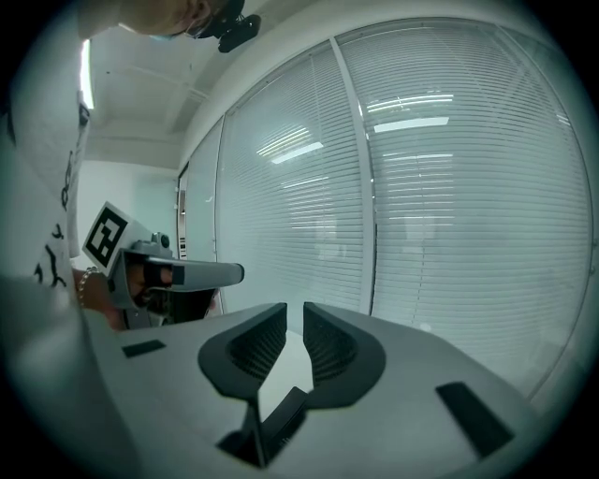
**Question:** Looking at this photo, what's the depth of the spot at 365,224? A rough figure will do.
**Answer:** About 17 in

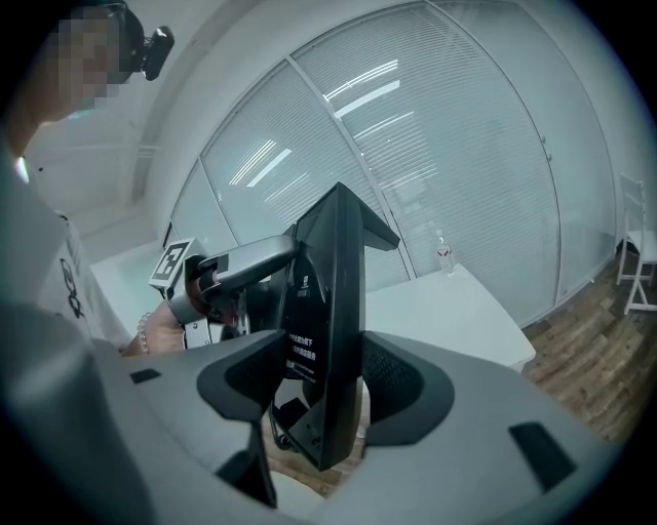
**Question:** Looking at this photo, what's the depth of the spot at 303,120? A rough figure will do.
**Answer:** About 28 in

